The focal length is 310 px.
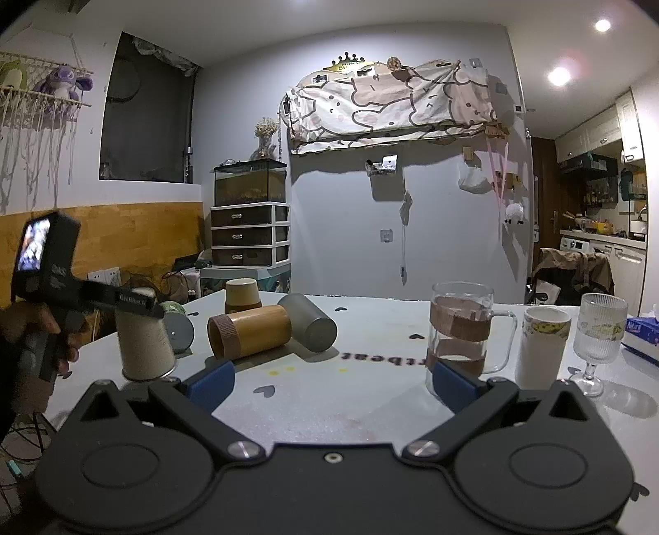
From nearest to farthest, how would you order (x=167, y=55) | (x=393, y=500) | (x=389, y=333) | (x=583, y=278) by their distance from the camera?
(x=393, y=500), (x=389, y=333), (x=583, y=278), (x=167, y=55)

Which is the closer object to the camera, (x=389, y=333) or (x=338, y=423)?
(x=338, y=423)

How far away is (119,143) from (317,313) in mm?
1285

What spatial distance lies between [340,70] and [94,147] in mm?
1131

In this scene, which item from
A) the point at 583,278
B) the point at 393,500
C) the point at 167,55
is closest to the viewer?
the point at 393,500

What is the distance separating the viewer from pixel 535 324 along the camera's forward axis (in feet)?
0.93

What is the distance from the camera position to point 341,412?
31.2 centimetres

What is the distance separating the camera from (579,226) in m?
2.28

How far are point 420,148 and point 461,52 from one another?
0.55 metres

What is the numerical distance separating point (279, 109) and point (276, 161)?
319 millimetres

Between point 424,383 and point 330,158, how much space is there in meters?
1.17

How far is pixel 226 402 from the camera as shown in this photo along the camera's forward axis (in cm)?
32.4

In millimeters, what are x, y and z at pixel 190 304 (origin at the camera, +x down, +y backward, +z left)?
(49, -734, 379)

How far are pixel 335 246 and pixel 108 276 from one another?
100.1 centimetres

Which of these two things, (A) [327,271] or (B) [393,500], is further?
(A) [327,271]

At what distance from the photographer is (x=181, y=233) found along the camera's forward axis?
139.9 centimetres

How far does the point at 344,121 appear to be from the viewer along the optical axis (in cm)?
120.6

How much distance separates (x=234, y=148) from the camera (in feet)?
4.65

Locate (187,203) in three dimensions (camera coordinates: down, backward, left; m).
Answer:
(-0.431, -1.430, 0.778)

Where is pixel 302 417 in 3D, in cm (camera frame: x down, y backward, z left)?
(13.8, -30.1, 3.5)

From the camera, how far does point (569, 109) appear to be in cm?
160.6

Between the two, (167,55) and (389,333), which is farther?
(167,55)

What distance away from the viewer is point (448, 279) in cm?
125.5
